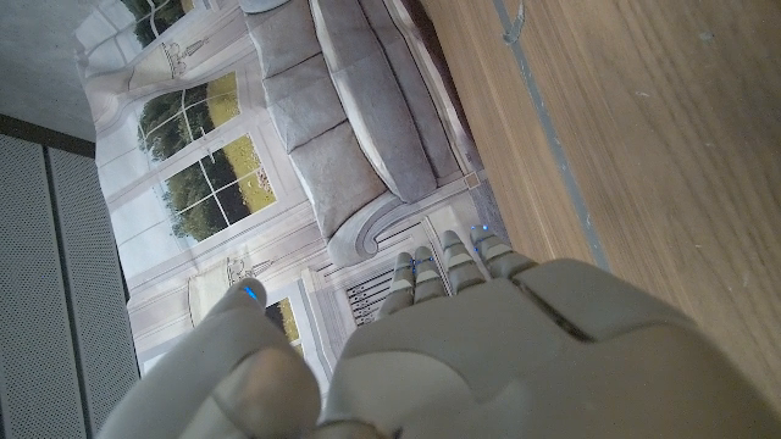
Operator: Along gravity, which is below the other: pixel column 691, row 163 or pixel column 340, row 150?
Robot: pixel column 691, row 163
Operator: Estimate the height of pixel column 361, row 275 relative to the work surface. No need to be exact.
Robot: roughly 29 centimetres
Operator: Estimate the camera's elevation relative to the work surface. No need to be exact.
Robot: roughly 14 centimetres
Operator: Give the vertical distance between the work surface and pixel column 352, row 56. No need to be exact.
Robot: roughly 18 centimetres
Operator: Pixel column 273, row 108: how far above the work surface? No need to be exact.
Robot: roughly 37 centimetres
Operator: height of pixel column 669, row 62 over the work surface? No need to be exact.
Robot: roughly 0 centimetres
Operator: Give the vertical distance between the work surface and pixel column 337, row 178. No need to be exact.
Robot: roughly 28 centimetres
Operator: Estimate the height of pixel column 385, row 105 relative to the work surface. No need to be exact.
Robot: roughly 14 centimetres
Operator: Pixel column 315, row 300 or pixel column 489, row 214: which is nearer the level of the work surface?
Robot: pixel column 489, row 214
